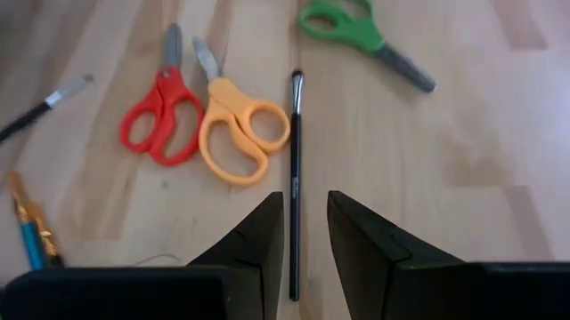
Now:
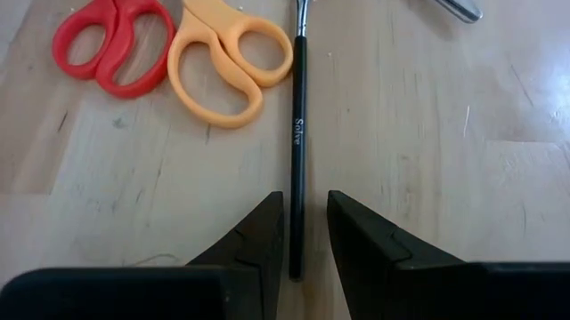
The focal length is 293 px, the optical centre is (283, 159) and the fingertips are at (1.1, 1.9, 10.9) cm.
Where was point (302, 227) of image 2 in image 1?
[298, 260]
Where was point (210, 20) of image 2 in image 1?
[229, 104]
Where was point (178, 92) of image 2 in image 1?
[207, 160]
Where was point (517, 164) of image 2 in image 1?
[470, 205]
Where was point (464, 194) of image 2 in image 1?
[428, 230]
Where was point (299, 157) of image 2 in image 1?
[295, 209]
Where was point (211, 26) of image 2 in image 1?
[229, 109]
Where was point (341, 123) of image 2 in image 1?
[328, 179]
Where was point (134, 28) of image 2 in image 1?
[174, 113]
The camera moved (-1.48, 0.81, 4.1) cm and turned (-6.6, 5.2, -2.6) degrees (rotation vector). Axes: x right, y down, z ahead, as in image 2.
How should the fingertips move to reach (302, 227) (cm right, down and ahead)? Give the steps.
Match in image 1: (298, 260)
Lens distortion: small
Without the rotation = (298, 260) rotated by (6.6, -5.2, 2.6) degrees = (268, 223)
Disparity in x = 268 − 302 = -34 px
Pixels from centre = 268 − 283 = -15 px
Depth = (focal length × move right − pixels from centre × move ahead) ÷ disparity = (293 × (-1.48) − (-15) × 4.1) ÷ (-34) = (-433.64 − (-61.5)) ÷ (-34) = -372.14 ÷ (-34) = 10.9 cm
Right of the camera = (x − centre x) × depth ÷ focal length = (302 − 283) × 10.9 ÷ 293 = 0.7 cm
Down from the camera = (y − centre y) × depth ÷ focal length = (227 − 159) × 10.9 ÷ 293 = 2.5 cm
Offset = (right, down, depth) − fingertips = (0.7, 2.5, 10.9) − (1.1, 1.9, 10.9) = (-0.4, 0.6, 0.0) cm
If I closed now, would that point be between the fingertips? yes
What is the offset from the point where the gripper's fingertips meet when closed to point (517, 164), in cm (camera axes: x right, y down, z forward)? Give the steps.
Match in image 1: (470, 205)
Lens distortion: small
Without the rotation = (470, 205) rotated by (6.6, -5.2, 2.6) degrees = (431, 177)
Disparity in x = 431 − 517 = -86 px
Pixels from centre = 431 − 283 = 148 px
Depth = (focal length × move right − pixels from centre × move ahead) ÷ disparity = (293 × (-1.48) − 148 × 4.1) ÷ (-86) = (-433.64 − 606.8) ÷ (-86) = -1040.44 ÷ (-86) = 12.1 cm
Right of the camera = (x − centre x) × depth ÷ focal length = (517 − 283) × 12.1 ÷ 293 = 9.7 cm
Down from the camera = (y − centre y) × depth ÷ focal length = (164 − 159) × 12.1 ÷ 293 = 0.2 cm
Offset = (right, down, depth) − fingertips = (9.7, 0.2, 12.1) − (1.1, 1.9, 10.9) = (8.6, -1.7, 1.2) cm
If I closed now, would that point be between the fingertips? no
